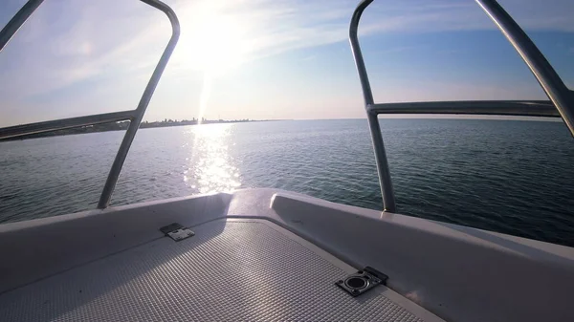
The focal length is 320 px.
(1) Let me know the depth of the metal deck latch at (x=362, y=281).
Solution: Roughly 482 mm from the viewpoint.
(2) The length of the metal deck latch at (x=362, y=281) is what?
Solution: Approximately 75 mm.
